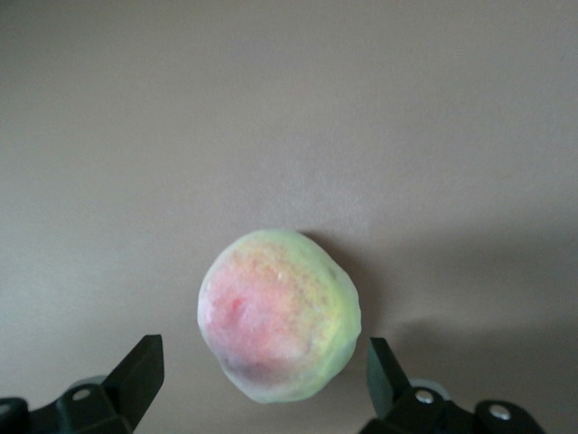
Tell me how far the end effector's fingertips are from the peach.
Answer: 0.027 metres
